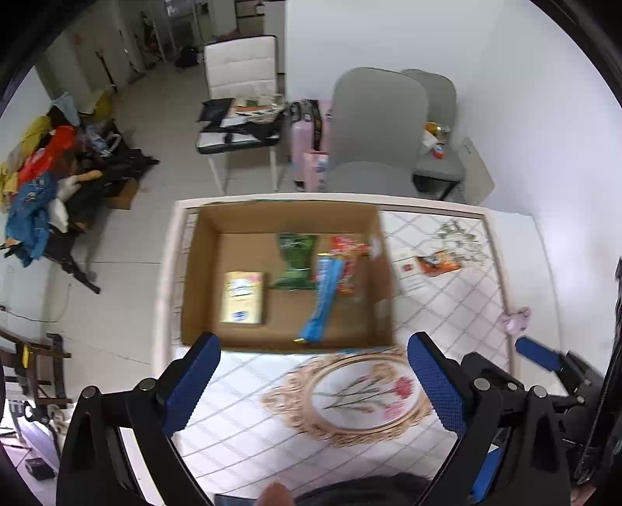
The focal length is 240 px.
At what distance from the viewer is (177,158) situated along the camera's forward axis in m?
1.499

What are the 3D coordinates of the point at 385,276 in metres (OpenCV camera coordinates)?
(0.122, 0.019, 0.385)

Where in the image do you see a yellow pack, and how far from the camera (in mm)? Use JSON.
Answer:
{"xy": [243, 298], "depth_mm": 399}

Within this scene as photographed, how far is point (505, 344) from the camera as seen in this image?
0.438m

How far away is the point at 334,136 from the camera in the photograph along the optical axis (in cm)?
82.4

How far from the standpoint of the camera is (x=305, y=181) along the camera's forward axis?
48.00 inches

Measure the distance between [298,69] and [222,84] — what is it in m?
0.442

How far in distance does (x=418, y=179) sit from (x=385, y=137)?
46.4 cm

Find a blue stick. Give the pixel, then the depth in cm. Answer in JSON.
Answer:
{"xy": [325, 300], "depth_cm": 41.5}

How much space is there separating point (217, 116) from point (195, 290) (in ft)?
3.570

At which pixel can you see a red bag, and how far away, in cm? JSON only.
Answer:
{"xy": [348, 265], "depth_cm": 44.4}

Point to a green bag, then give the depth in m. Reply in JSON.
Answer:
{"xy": [296, 265], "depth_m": 0.430}

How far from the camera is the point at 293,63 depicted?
2.876 feet

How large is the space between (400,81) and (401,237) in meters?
0.613

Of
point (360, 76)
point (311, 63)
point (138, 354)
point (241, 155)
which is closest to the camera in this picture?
point (360, 76)

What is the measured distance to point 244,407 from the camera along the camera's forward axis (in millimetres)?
381

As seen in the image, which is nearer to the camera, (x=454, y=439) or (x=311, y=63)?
(x=454, y=439)

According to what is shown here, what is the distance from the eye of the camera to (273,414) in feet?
1.246

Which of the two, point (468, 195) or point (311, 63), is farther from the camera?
point (468, 195)

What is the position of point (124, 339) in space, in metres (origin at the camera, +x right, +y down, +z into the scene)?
(-1.109, 0.440, 1.034)

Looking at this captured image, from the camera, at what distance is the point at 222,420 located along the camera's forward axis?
0.367 metres

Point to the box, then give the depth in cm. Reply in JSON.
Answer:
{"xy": [202, 273], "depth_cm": 41.7}
